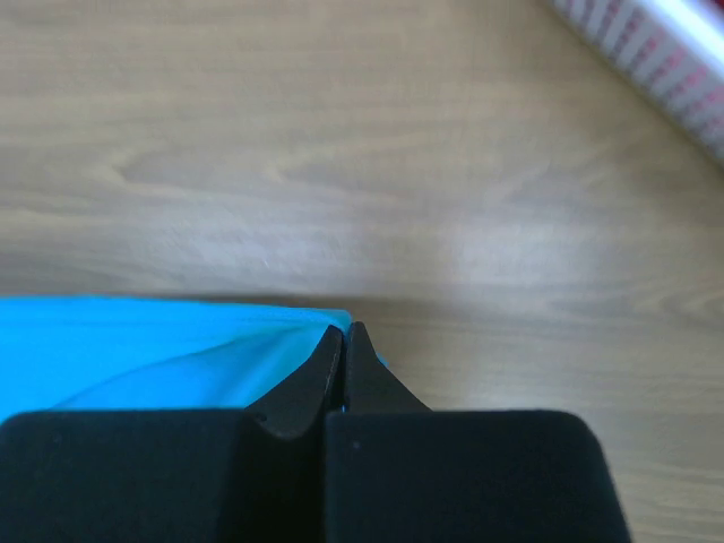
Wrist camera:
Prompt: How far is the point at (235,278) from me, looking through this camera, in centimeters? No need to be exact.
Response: Roughly 27 centimeters.

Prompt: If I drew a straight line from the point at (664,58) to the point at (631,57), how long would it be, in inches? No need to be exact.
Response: It's about 1 inch.

